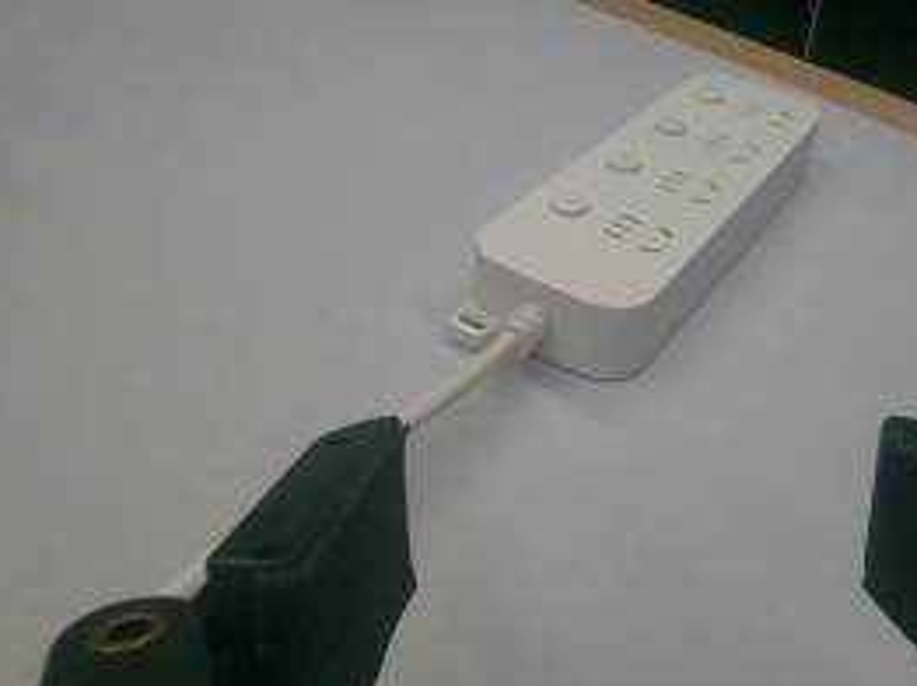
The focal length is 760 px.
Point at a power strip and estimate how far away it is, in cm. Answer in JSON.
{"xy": [610, 250], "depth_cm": 25.9}
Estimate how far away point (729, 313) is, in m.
0.292
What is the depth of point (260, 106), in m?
0.381
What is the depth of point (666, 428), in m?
0.246
